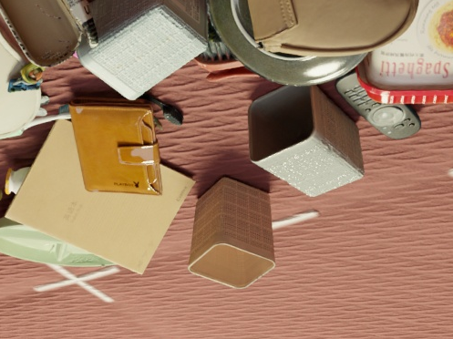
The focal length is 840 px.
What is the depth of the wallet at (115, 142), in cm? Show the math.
Edges: (115, 102), (115, 192)
Actual size ≈ 11.1 cm
Apparent size = 192 - 102 = 90 px
Depth = focal length · actual size / apparent size = 840 · 11.1 / 90 = 103.6 cm
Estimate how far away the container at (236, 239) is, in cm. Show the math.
Edges: (231, 178), (232, 287)
Actual size ≈ 14.6 cm
Apparent size = √((232 - 231)² + (287 - 178)²) = 109 px
Depth = focal length · actual size / apparent size = 840 · 14.6 / 109 = 112.5 cm
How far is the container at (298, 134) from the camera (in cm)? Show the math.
Edges: (249, 142), (360, 142)
Actual size ≈ 13.0 cm
Apparent size = 360 - 249 = 111 px
Depth = focal length · actual size / apparent size = 840 · 13.0 / 111 = 98.4 cm
